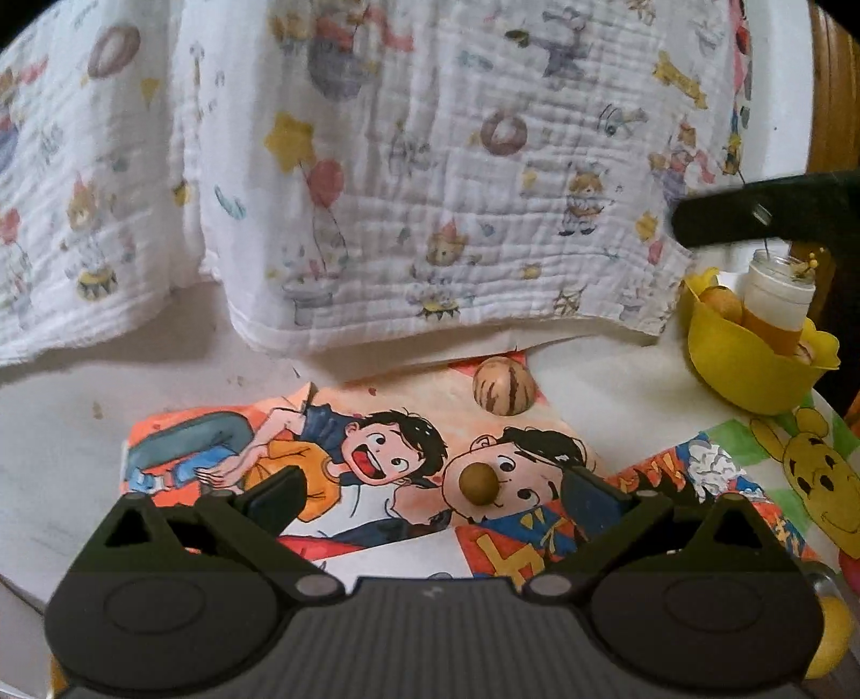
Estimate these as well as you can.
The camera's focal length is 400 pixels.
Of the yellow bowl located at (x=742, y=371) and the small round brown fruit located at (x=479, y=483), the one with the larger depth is the yellow bowl.
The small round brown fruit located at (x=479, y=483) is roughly 27 mm across.
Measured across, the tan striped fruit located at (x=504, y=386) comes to 56 mm.
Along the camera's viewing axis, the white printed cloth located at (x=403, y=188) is 227 mm out.
